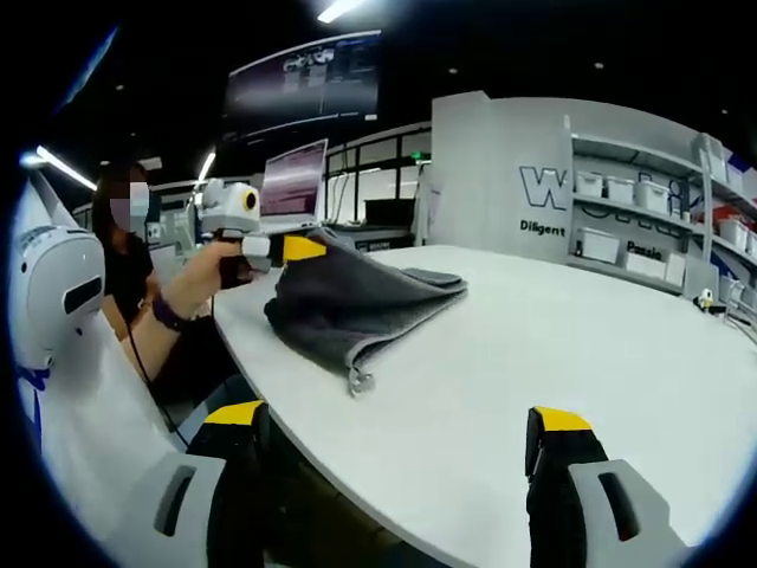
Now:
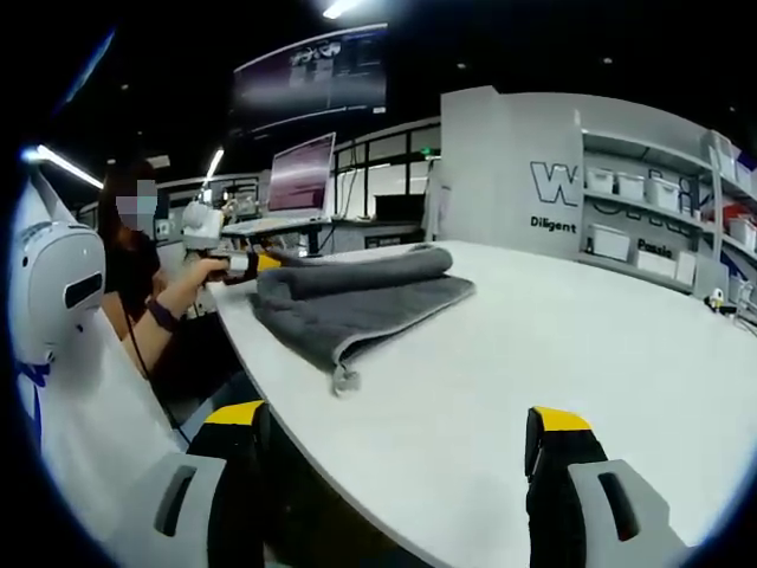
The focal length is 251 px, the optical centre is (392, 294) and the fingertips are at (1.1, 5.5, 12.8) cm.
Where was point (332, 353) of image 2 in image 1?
[345, 357]
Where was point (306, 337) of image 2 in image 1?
[317, 342]
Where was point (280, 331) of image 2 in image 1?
[290, 337]
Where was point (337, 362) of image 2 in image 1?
[350, 366]
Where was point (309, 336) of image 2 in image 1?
[320, 341]
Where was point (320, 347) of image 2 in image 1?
[332, 351]
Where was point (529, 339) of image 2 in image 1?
[519, 340]
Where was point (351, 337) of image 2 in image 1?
[364, 341]
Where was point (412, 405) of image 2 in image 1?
[416, 405]
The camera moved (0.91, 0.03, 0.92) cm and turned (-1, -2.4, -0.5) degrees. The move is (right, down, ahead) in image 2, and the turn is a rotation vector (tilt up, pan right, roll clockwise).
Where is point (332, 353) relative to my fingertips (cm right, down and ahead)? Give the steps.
In image 1: (345, 357)
Lens distortion: too large to triangulate
Depth ≈ 22.9 cm
Right of the camera ≈ -5.6 cm
Down from the camera ≈ 5.6 cm
From the fingertips = (right, down, depth) − fingertips = (-5.6, 5.6, 22.9) − (1.1, 5.5, 12.8) = (-6.7, 0.1, 10.1) cm
Would closing now pinch that exact spot? no
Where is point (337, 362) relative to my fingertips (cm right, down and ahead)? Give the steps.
In image 1: (350, 366)
Lens distortion: too large to triangulate
Depth ≈ 22.5 cm
Right of the camera ≈ -5.1 cm
Down from the camera ≈ 6.4 cm
From the fingertips = (right, down, depth) − fingertips = (-5.1, 6.4, 22.5) − (1.1, 5.5, 12.8) = (-6.2, 0.9, 9.7) cm
Would closing now pinch that exact spot? no
